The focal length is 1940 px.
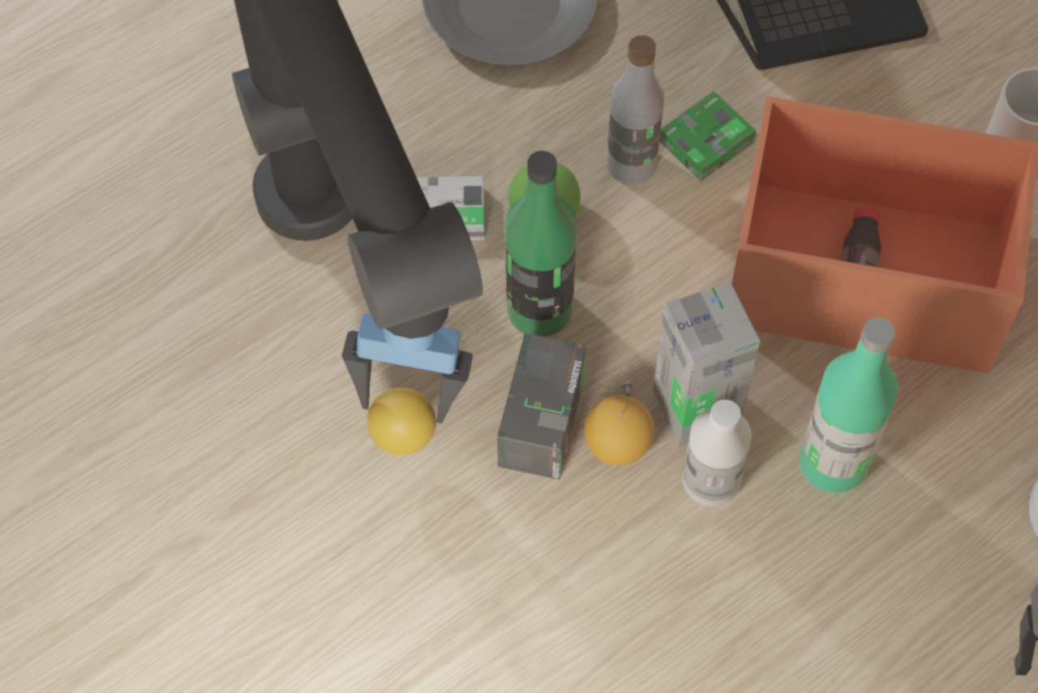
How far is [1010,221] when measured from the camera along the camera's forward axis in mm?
2175

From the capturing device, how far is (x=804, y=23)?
2.384m

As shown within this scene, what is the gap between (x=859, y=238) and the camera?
220.3 centimetres

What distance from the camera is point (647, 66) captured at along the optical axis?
2.111 metres

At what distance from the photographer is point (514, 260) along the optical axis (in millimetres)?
2069

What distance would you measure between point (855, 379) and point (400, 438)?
475mm

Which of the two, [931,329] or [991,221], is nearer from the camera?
[931,329]

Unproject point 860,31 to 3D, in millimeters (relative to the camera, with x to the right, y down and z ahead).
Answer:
(419, -386, 2379)

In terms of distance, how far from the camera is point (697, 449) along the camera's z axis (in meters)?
2.003

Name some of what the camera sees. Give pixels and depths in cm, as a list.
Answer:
- bottle [851, 412]: 194.0 cm

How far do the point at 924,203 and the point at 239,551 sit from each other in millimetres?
876

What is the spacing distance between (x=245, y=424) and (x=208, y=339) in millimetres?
117

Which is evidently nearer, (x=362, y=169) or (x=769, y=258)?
(x=362, y=169)

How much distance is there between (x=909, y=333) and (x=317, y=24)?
75.3 centimetres

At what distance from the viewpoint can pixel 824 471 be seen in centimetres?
207.0

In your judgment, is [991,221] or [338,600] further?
[991,221]

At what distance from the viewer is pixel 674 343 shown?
200.2 cm

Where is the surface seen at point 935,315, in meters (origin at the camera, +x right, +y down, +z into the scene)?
(0.448, -0.034, 2.087)
